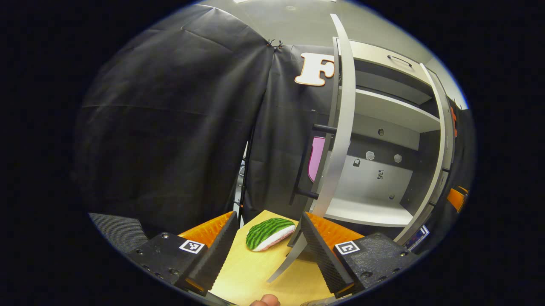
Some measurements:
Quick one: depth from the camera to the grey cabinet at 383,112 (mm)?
About 382 mm from the camera.
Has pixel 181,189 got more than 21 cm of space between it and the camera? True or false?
true
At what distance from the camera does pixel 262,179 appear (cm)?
Somewhere near 91.2 cm.
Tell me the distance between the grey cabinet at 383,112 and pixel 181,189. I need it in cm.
I'd say 97.6 cm.
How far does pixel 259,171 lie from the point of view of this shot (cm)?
Approximately 91.9 cm.
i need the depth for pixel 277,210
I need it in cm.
Pixel 277,210 sits about 87.5 cm away.
